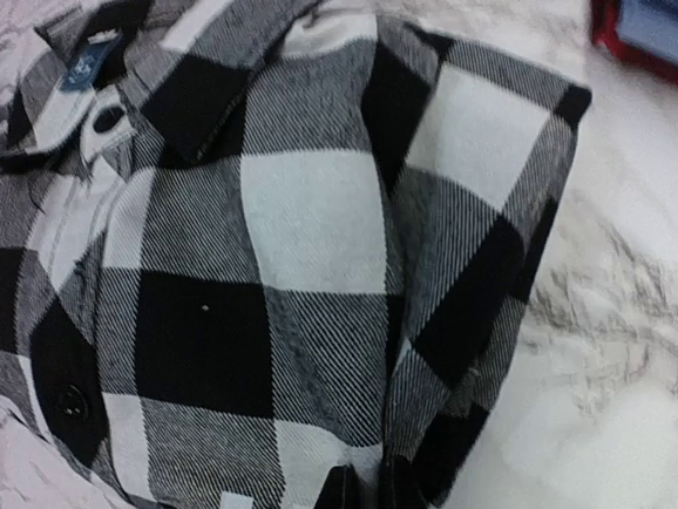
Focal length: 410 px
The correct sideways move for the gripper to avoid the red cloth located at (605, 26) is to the left.
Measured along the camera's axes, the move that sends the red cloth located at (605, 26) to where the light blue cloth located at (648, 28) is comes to 0.1 centimetres to the right, 1.6 centimetres down and 2.5 centimetres back.
